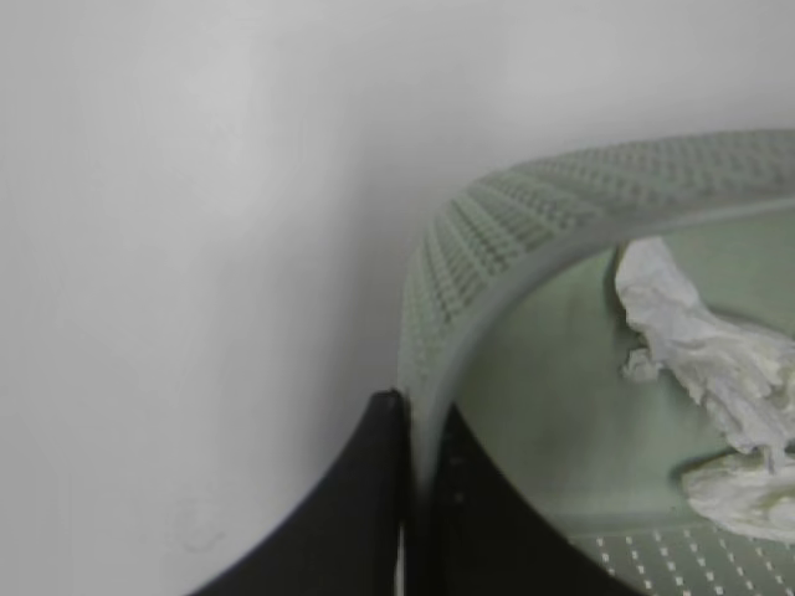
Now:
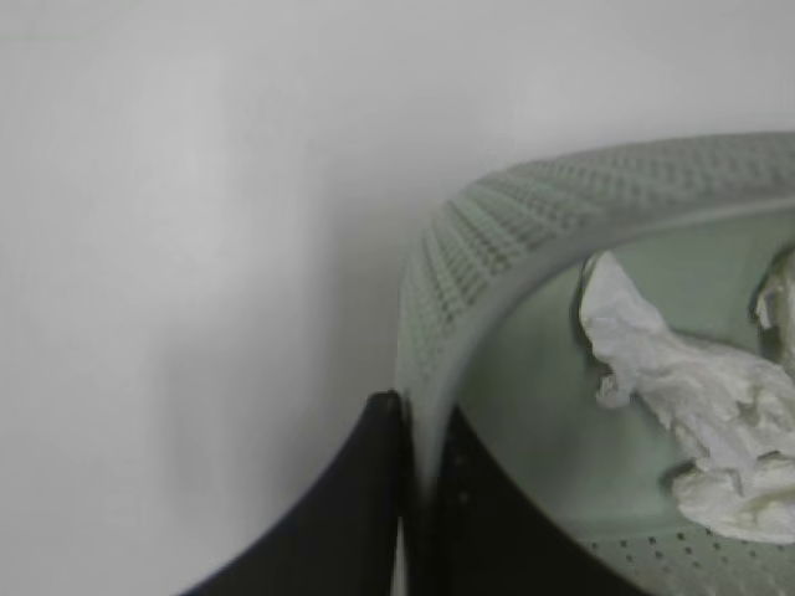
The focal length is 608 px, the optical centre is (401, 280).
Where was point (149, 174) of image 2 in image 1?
out of view
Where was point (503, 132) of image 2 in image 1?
out of view
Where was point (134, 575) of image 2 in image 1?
[259, 231]
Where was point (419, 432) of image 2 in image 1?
on the gripper
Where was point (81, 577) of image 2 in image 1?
[214, 228]
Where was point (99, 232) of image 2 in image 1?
out of view
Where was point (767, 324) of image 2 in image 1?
out of view
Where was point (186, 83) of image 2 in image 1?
out of view
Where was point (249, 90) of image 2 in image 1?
out of view
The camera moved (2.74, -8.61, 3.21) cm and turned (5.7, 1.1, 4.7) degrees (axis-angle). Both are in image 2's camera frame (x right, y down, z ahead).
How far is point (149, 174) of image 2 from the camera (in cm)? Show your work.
In image 1: out of view, so can't triangulate
Estimated depth ≈ 18.1 cm
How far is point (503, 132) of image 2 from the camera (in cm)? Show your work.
In image 1: out of view, so can't triangulate
Estimated depth ≈ 18.8 cm
